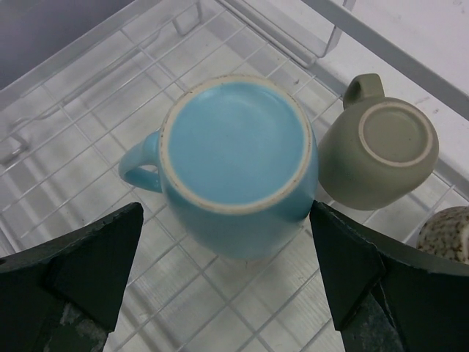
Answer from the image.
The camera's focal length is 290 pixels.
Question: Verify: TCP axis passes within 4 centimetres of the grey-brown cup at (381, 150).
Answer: no

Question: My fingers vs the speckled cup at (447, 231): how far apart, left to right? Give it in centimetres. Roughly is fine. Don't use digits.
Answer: thirteen centimetres to the right

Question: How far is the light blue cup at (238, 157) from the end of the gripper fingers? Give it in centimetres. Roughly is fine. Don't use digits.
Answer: six centimetres

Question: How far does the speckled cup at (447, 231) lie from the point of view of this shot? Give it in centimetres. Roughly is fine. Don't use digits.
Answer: sixteen centimetres

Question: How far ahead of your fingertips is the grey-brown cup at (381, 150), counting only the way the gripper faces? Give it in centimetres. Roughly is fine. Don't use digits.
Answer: three centimetres

